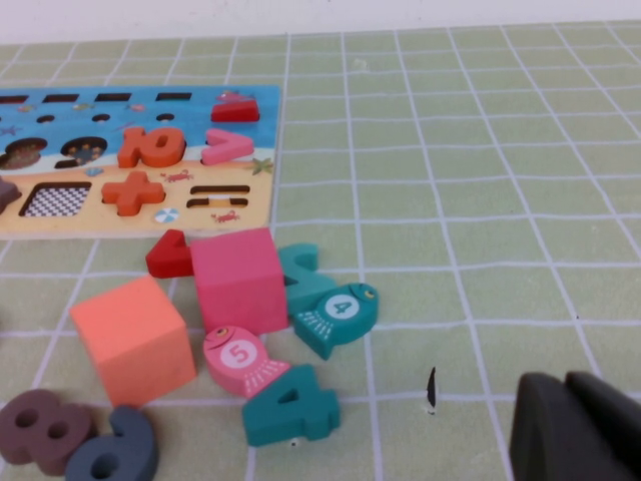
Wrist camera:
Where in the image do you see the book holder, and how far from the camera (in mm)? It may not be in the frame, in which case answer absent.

absent

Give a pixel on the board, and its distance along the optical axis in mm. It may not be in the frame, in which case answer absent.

(x=261, y=130), 431 mm

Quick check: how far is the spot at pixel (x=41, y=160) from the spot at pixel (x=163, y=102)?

I get 105 mm.

